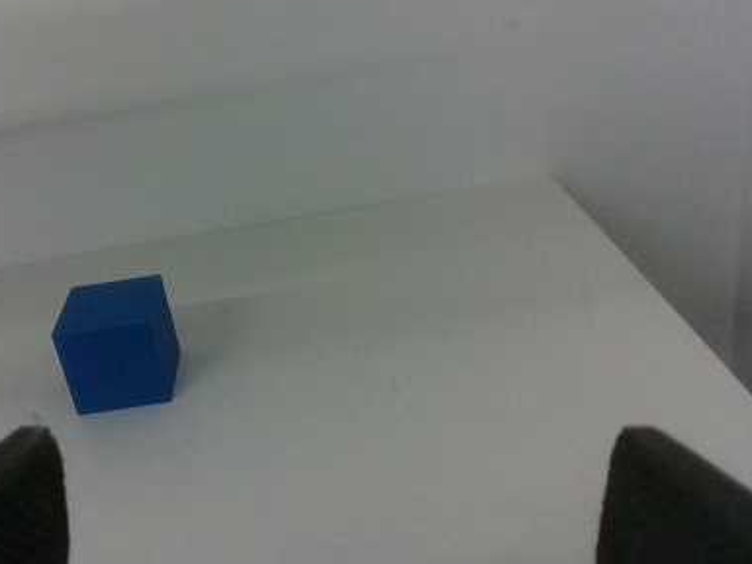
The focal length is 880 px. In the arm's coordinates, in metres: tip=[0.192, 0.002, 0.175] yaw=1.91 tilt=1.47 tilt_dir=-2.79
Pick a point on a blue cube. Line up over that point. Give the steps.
Blue cube: at (114, 335)
Spot straight below the gripper: below the picture
Error right in the picture ≈ -0.111 m
Error up in the picture ≈ 0.288 m
Picture right, in the arm's axes = (cos(yaw), sin(yaw)) = (cos(1.91), sin(1.91)) = (-0.333, 0.943)
Picture up, in the arm's axes = (-sin(yaw), cos(yaw)) = (-0.943, -0.333)
Move = error right × picture right + error up × picture up = -0.111 × (-0.333, 0.943) + 0.288 × (-0.943, -0.333) = (-0.235, -0.201) m
Goal = tip + move = (0.192, 0.002) + (-0.235, -0.201) = (-0.043, -0.199) m
Length of the move = √((-0.235)² + (-0.201)²) = 0.309 m
Lined up already (within 0.02 m)? 0.309 ≥ 0.02, so no
